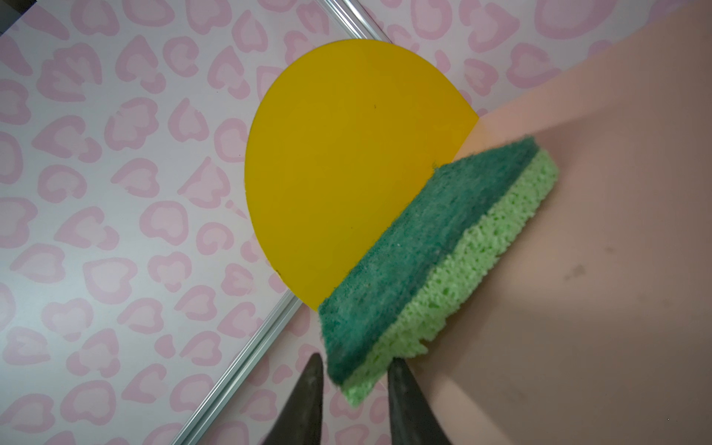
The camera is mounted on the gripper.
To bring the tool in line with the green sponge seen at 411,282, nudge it right.
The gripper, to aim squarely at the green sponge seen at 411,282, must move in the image up.
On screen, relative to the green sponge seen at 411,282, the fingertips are lower.
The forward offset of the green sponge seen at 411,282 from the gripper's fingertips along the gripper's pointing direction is 0.6 inches.
